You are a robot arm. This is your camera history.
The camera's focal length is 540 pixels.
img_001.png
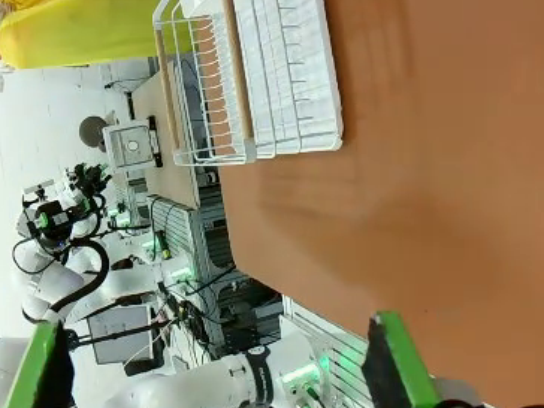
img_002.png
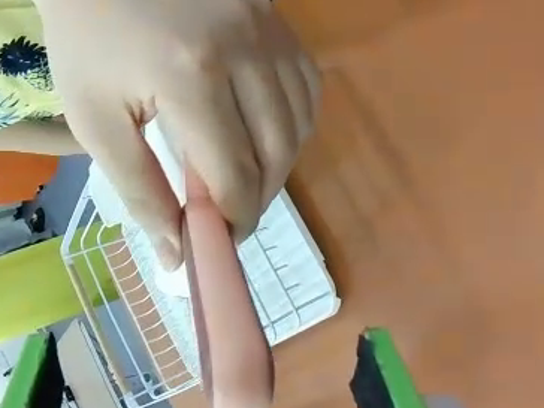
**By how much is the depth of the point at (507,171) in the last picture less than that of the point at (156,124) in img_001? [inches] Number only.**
84.2

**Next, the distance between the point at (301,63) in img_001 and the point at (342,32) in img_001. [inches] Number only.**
4.9

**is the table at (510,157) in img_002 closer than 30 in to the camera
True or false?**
True

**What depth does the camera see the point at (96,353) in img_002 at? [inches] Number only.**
71.5

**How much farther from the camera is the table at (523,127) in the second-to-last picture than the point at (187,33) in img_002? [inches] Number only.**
8.0

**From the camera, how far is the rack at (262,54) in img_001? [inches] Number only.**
35.7

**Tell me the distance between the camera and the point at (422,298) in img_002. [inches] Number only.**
20.4

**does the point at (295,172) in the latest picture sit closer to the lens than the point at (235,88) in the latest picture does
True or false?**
False

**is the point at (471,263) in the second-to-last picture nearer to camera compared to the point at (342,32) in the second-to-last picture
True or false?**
True

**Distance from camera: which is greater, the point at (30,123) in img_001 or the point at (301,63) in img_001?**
point at (30,123) in img_001

